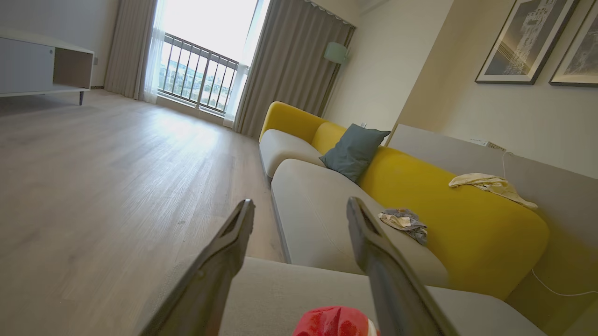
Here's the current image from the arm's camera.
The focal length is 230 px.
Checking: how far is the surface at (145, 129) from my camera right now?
Somewhere near 2.04 m.

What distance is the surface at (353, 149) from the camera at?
The camera is 1.62 m from the surface at (353, 149).

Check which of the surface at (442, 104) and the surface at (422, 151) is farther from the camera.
The surface at (442, 104) lies farther out.

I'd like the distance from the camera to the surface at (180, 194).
About 1.29 m.

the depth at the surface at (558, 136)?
The camera is 1.13 m from the surface at (558, 136).

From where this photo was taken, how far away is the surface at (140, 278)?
0.74 m, roughly.

